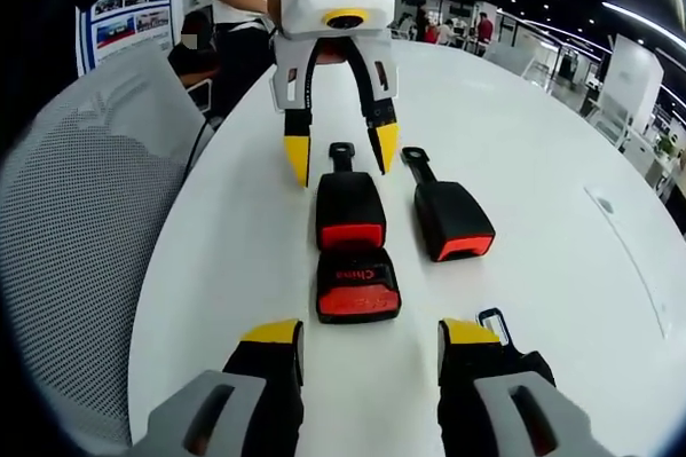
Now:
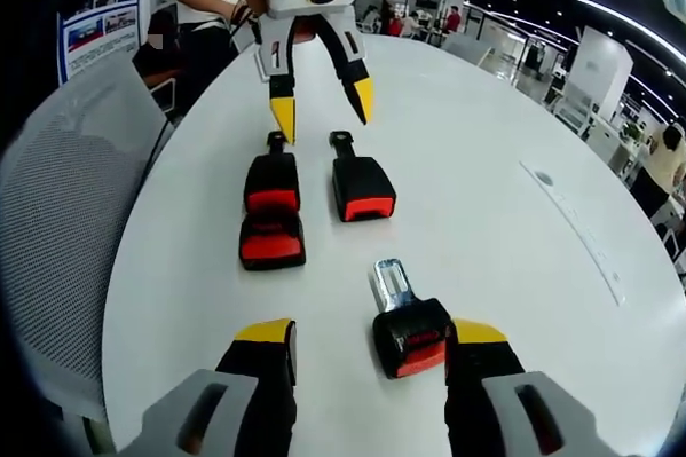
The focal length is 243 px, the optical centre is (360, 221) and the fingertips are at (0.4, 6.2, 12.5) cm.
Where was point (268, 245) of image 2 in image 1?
[358, 298]
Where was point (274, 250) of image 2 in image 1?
[366, 304]
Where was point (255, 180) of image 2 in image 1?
[327, 208]
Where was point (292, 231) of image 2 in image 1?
[386, 280]
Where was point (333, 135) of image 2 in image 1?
[406, 152]
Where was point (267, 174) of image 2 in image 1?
[341, 202]
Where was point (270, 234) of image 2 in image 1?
[360, 284]
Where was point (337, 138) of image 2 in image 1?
[410, 155]
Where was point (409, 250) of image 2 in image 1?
[504, 293]
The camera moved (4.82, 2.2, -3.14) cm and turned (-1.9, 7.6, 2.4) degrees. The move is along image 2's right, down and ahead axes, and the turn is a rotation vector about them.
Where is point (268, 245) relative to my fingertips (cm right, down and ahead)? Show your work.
Same point in image 1: (358, 298)
Lens distortion: too large to triangulate
Depth ≈ 16.7 cm
Right of the camera ≈ -6.7 cm
Down from the camera ≈ 1.7 cm
From the fingertips = (right, down, depth) − fingertips = (-6.7, 1.7, 16.7) − (0.4, 6.2, 12.5) = (-7.1, -4.5, 4.2) cm
Between the fingers? no
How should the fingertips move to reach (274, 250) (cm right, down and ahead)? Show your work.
Same point in image 1: (366, 304)
Lens distortion: too large to triangulate
Depth ≈ 16.8 cm
Right of the camera ≈ -6.2 cm
Down from the camera ≈ 2.1 cm
From the fingertips = (right, down, depth) − fingertips = (-6.2, 2.1, 16.8) − (0.4, 6.2, 12.5) = (-6.6, -4.1, 4.3) cm
Between the fingers? no
